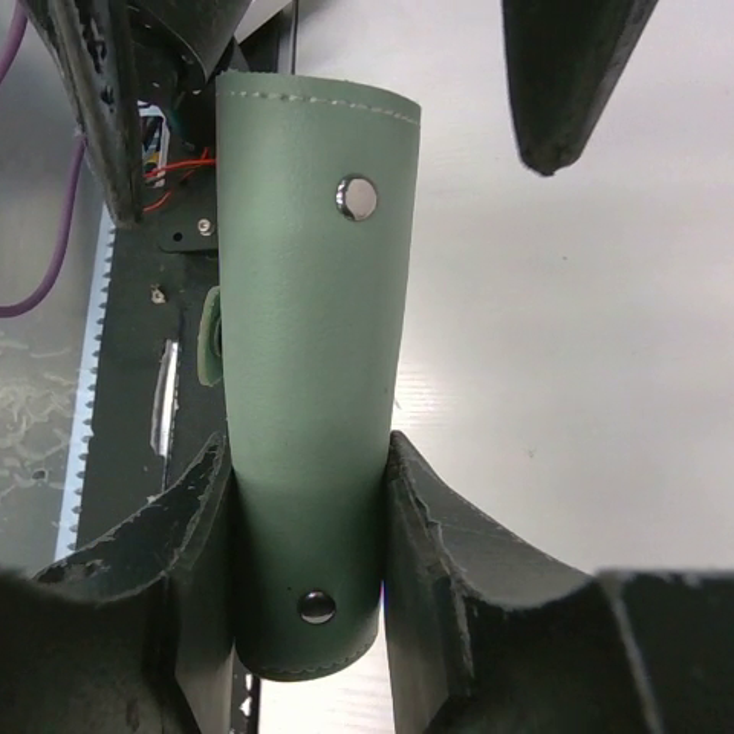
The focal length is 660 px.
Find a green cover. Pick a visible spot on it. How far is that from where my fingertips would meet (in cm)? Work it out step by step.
Where the fingertips would meet: pixel (313, 443), depth ~ 15.0 cm
Green cover: pixel (308, 130), depth ~ 9.4 cm
Ahead = object depth - fingertip depth = 9.4 - 15.0 = -5.6 cm
Right of the fingertips ~ 0.0 cm
Down from the fingertips ~ -5.1 cm
Total distance = sqrt(ahead**2 + right**2 + down**2) = sqrt((-5.6)**2 + 0.0**2 + (-5.1)**2) = 7.6 cm
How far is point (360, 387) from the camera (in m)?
0.11
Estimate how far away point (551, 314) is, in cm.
37.0
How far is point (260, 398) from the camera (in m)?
0.11
